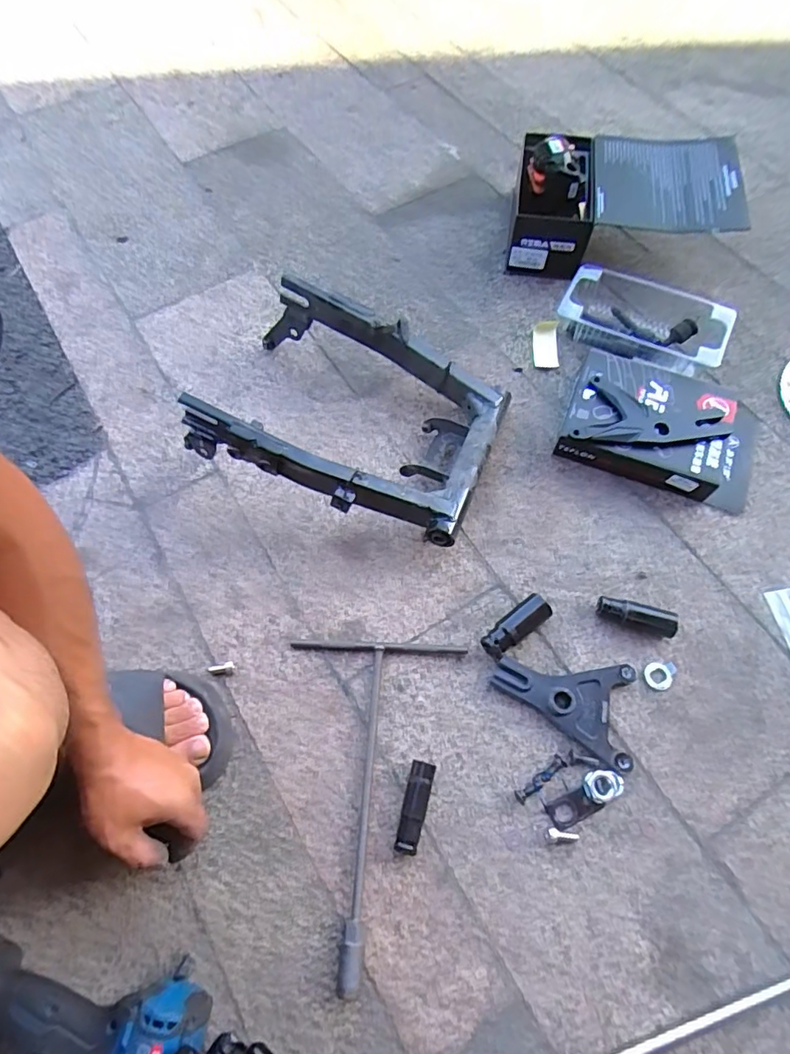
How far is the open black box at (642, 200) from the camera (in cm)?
75.7
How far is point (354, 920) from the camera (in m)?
0.483
